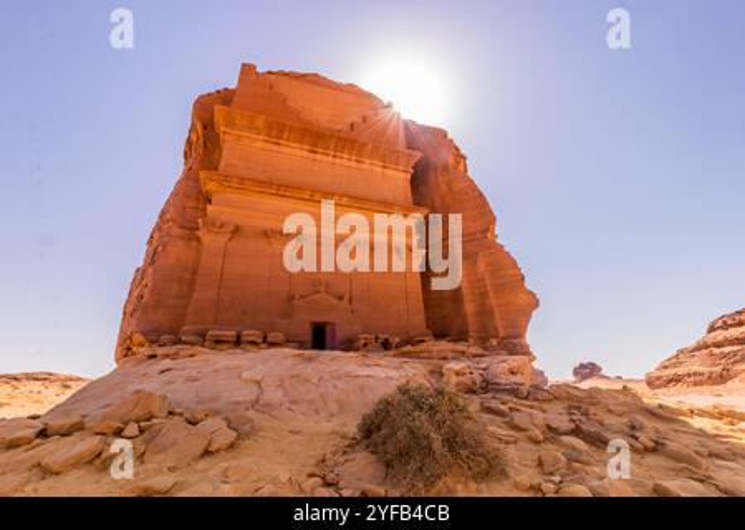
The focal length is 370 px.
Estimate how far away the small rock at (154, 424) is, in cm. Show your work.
Edge pixels: (140, 428), (165, 420)
Actual size ≈ 37.5 cm
Size in the image = sqrt((165 - 140)^2 + (428 - 420)^2) = 26 px
Distance from the camera = focal length * actual size / size in the image = 370 * 37.5 / 26 = 533.7 cm
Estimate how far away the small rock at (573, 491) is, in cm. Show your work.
Edge pixels: (557, 492), (592, 493)
Actual size ≈ 36.1 cm
Size in the image = sqrt((592 - 557)^2 + (493 - 492)^2) = 35 px
Distance from the camera = focal length * actual size / size in the image = 370 * 36.1 / 35 = 381.6 cm
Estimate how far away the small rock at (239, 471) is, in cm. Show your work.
Edge pixels: (222, 472), (256, 472)
Actual size ≈ 36.9 cm
Size in the image = 256 - 222 = 34 px
Distance from the camera = focal length * actual size / size in the image = 370 * 36.9 / 34 = 401.6 cm
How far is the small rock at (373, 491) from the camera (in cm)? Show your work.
Edge pixels: (361, 491), (386, 491)
Actual size ≈ 26.1 cm
Size in the image = 386 - 361 = 25 px
Distance from the camera = focal length * actual size / size in the image = 370 * 26.1 / 25 = 386.3 cm
